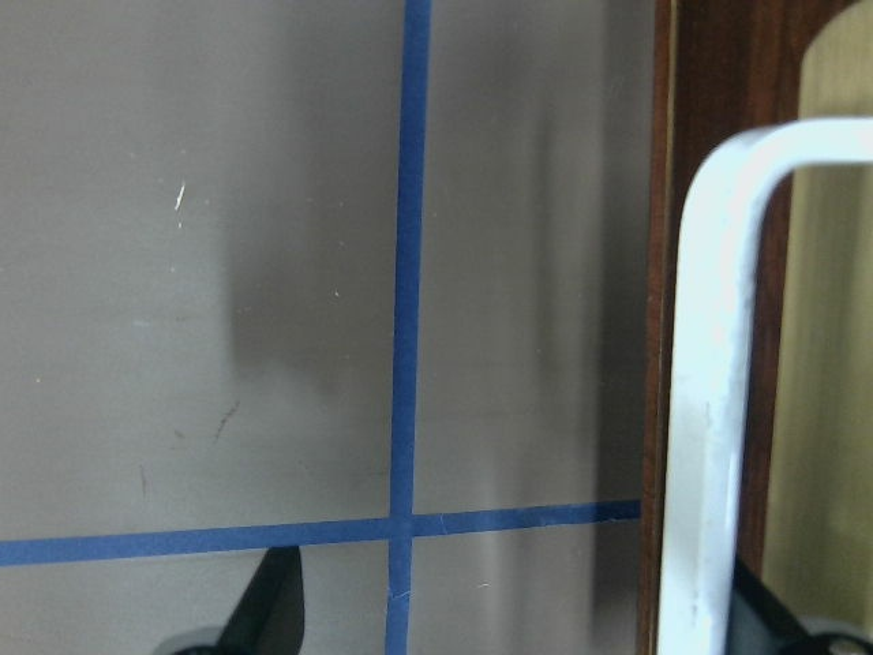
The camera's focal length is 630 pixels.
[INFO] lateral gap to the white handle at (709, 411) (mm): 44 right
